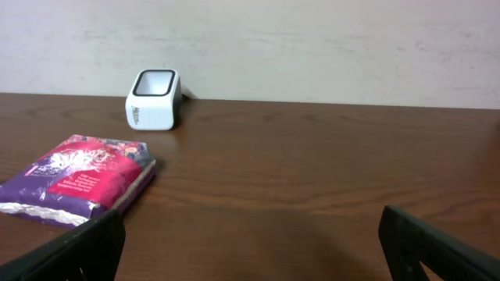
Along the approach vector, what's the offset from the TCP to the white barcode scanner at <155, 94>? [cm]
38.4

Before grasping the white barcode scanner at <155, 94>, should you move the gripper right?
no

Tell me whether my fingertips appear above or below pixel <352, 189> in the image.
below

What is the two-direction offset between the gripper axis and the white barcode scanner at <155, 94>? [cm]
left: 17.3, then down: 4.7

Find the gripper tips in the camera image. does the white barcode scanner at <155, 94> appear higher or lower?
higher

